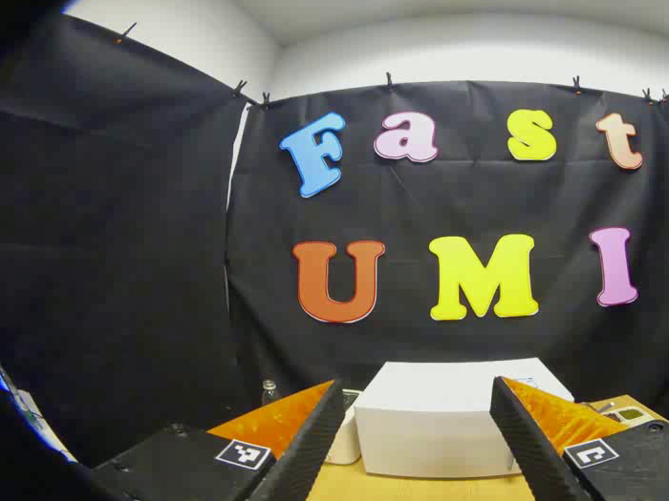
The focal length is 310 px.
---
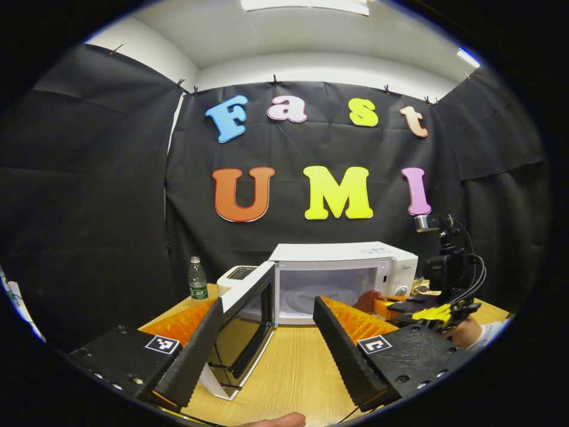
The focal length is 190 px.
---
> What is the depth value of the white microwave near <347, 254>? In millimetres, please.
approximately 487 mm
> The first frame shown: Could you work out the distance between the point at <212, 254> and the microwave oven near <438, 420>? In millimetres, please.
approximately 869 mm
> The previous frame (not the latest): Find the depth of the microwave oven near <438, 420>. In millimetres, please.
approximately 419 mm
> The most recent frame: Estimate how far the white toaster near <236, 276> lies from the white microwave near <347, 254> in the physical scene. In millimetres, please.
approximately 325 mm
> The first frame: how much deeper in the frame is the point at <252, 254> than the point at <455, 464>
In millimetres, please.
approximately 637 mm
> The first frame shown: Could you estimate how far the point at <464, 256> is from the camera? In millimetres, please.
approximately 861 mm
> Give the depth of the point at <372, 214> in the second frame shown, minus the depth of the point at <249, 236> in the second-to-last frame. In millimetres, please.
-194 mm
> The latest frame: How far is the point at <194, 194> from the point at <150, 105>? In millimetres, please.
approximately 628 mm
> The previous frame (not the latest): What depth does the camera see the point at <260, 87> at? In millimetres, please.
approximately 1689 mm
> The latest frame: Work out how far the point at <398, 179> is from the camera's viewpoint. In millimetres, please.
approximately 850 mm
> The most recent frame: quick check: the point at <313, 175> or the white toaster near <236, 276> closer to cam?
the white toaster near <236, 276>
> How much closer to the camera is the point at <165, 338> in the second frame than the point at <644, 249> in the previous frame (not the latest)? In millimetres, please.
545 mm
